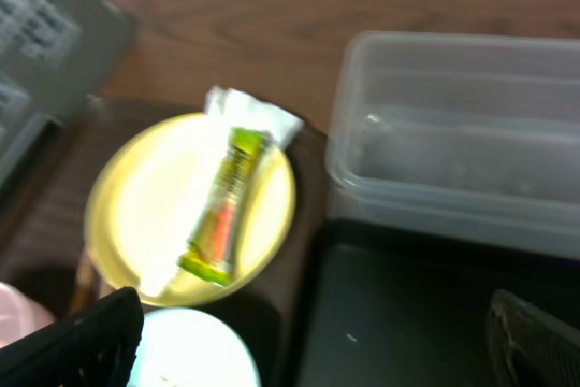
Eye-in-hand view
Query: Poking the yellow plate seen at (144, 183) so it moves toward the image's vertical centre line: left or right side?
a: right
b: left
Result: b
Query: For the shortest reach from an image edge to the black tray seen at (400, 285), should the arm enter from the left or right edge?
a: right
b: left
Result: a
